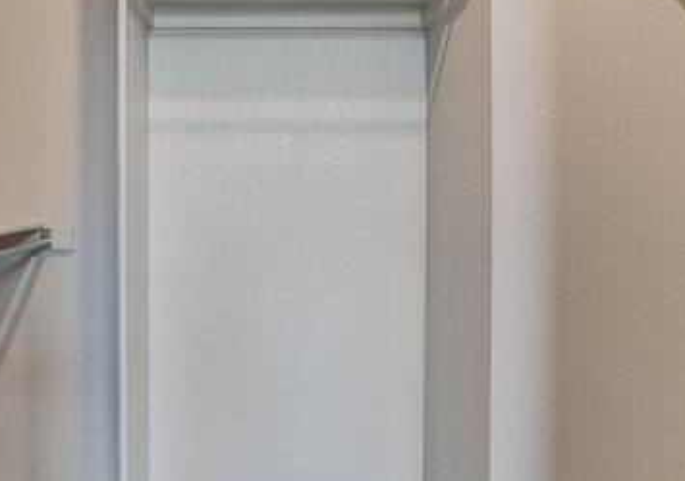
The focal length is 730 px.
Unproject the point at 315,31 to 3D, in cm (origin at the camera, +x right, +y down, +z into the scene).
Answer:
(-8, -59, 204)

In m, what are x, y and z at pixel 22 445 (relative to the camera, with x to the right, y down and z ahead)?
(-0.92, 0.59, 2.02)

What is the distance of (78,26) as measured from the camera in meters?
1.99

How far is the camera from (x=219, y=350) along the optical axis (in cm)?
206

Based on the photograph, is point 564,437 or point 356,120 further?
point 356,120

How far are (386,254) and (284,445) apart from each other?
623 mm

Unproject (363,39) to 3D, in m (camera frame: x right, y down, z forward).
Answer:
(0.06, -0.57, 2.06)

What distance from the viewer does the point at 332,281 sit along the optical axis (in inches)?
82.2

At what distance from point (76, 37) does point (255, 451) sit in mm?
1284

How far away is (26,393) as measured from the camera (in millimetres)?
2020

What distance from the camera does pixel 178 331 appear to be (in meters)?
2.04

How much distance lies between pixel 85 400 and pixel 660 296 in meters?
1.51

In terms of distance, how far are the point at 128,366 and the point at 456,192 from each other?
879 millimetres

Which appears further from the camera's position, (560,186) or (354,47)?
(354,47)

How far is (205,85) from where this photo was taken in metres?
2.02

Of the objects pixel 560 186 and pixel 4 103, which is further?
pixel 4 103

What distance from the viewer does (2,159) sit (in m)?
1.98

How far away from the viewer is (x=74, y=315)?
2025 millimetres

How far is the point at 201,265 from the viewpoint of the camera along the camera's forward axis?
2042 mm

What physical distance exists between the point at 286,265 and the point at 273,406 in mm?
407

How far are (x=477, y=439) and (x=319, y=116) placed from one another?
0.97 m
